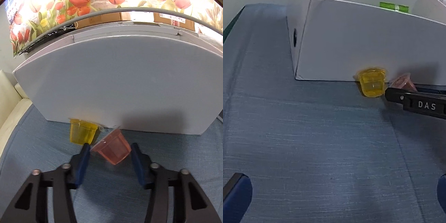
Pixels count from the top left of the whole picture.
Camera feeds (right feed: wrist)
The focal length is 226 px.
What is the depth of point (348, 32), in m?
0.257
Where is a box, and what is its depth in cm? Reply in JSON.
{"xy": [369, 46], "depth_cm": 28.2}
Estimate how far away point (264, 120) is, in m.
0.240
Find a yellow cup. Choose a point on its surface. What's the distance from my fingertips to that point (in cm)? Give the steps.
Where the fingertips would meet: pixel (346, 167), depth: about 13.1 cm
Yellow cup: pixel (372, 83), depth: about 30.4 cm
Ahead = object depth - fingertip depth = 30.4 - 13.1 = 17.3 cm
Right of the fingertips: about 3.6 cm
Down from the fingertips: about -6.9 cm
Distance = sqrt(ahead^2 + right^2 + down^2) = sqrt(17.3^2 + 3.6^2 + (-6.9)^2) = 19.0 cm
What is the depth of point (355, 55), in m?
0.288
